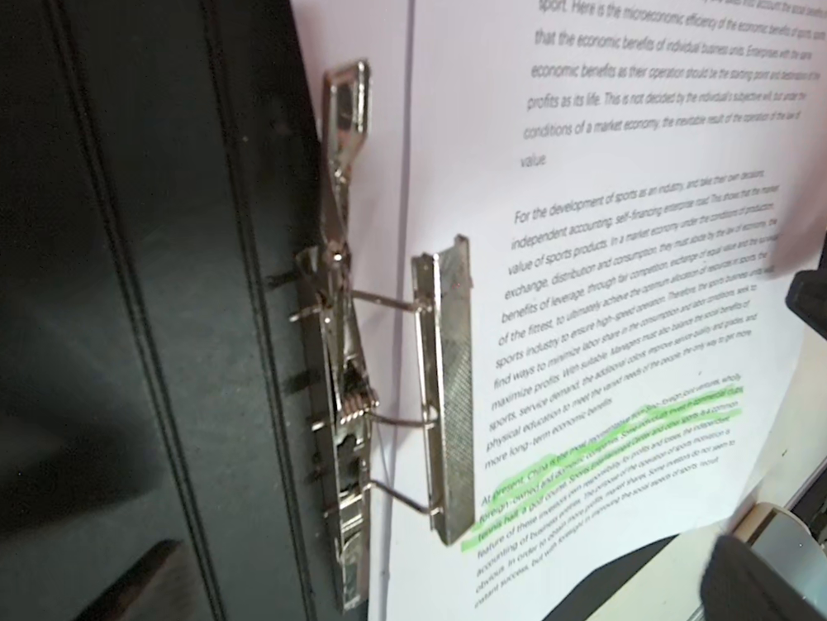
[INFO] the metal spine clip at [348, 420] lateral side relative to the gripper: Left
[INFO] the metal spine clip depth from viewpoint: 0.122 m
